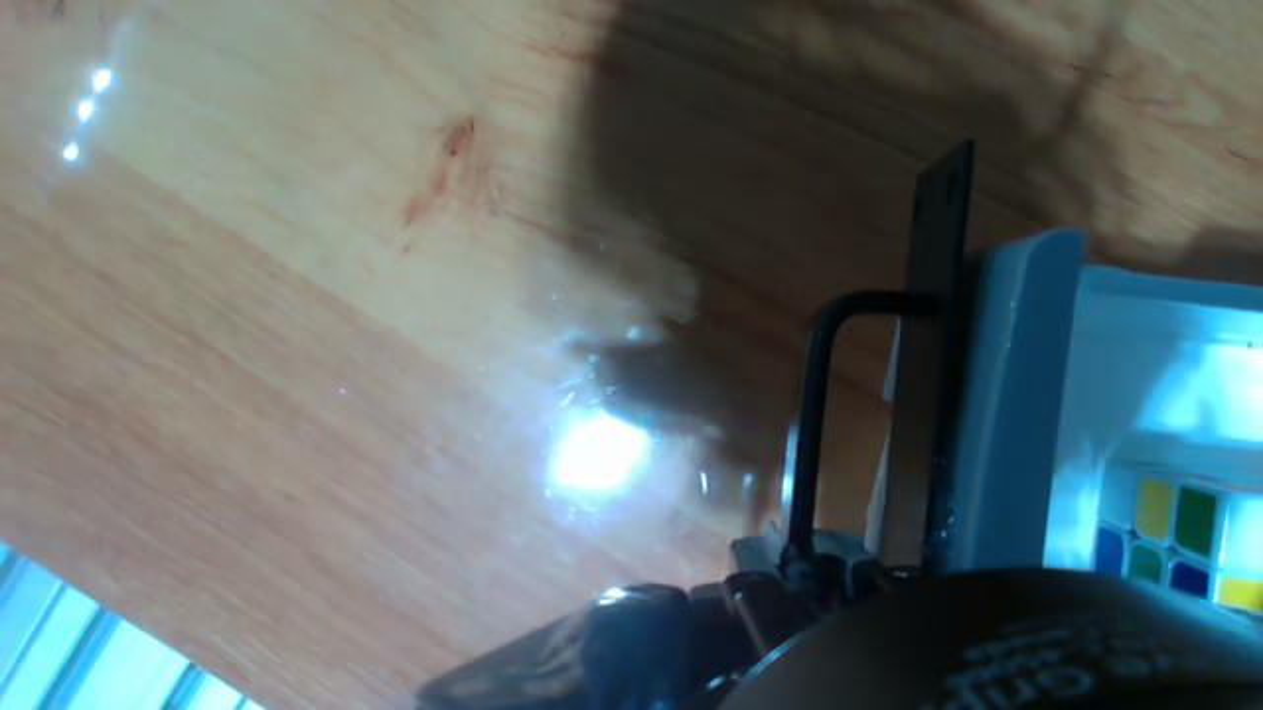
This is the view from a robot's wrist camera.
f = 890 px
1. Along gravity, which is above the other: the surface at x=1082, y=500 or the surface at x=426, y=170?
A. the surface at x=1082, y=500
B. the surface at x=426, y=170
A.
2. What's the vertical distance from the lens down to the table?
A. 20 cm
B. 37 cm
B.
